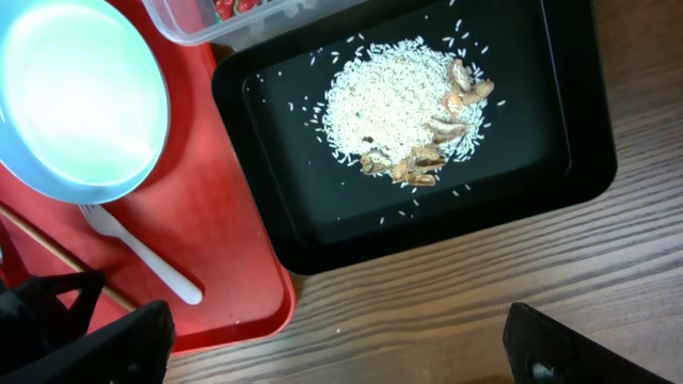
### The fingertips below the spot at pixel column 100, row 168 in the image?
yes

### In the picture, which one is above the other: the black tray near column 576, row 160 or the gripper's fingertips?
the black tray near column 576, row 160

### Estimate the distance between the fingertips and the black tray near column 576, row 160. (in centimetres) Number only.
27.5

